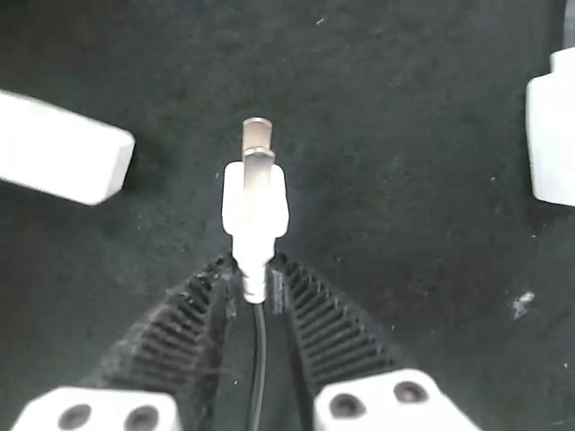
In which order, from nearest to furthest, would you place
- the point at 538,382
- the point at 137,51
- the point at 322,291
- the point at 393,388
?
the point at 393,388, the point at 322,291, the point at 137,51, the point at 538,382

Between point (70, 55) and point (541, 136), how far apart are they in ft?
0.568

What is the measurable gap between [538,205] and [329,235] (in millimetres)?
87

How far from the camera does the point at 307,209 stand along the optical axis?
15.6 centimetres

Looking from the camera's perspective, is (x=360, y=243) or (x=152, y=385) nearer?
(x=152, y=385)

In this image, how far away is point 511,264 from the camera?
0.171m

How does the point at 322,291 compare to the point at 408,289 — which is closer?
the point at 322,291

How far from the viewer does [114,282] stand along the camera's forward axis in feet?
0.503

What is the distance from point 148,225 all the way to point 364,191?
8.2 centimetres

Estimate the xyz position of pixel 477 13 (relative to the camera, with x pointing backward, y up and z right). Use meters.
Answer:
(-0.148, 0.071, 0.070)

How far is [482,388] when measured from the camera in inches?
7.15

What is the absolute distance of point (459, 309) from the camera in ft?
0.565

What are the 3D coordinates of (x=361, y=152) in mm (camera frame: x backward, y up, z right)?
(-154, 22, 30)

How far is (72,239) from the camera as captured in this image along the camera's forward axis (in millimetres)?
148

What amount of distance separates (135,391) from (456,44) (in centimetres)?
15.0

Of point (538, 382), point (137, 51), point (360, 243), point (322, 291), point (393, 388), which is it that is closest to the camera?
point (393, 388)

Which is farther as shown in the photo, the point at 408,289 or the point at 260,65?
the point at 408,289

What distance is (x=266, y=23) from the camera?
0.141 meters

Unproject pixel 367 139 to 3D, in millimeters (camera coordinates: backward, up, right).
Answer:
(-153, 27, 32)

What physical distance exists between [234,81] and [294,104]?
2.3cm

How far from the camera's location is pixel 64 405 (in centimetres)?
7.0

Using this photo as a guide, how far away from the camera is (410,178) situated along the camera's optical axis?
15.8cm

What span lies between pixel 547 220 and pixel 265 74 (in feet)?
0.423
